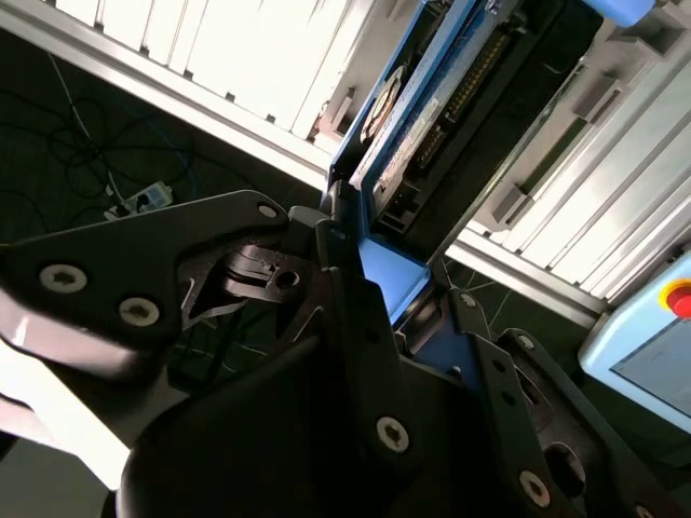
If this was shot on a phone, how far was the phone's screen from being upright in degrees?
60

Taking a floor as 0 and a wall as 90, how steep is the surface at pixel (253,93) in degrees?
0

